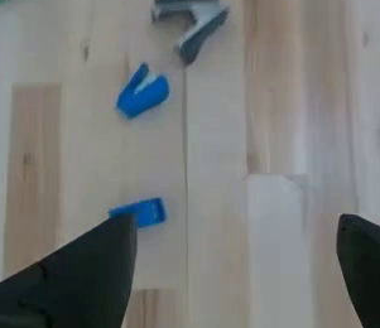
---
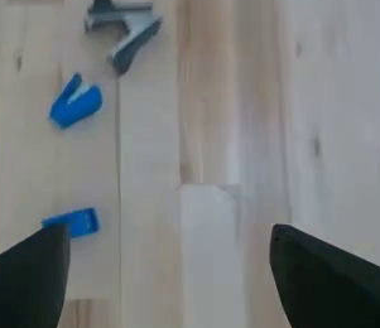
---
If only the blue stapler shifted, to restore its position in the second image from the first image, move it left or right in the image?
Left
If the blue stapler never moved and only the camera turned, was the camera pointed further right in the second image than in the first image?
Yes
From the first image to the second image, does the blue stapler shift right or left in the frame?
Left
